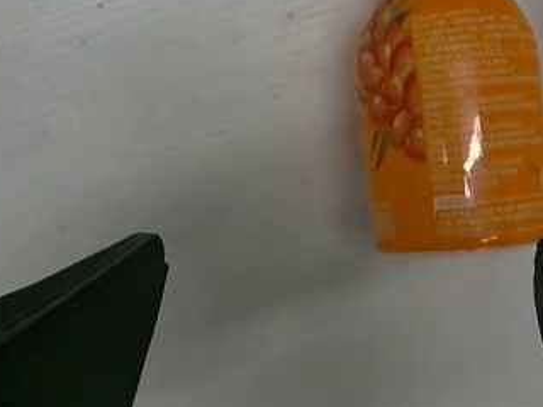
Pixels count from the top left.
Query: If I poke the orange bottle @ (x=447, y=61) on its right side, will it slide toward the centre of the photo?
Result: yes
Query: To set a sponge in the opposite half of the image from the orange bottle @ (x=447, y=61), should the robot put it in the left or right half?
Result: left
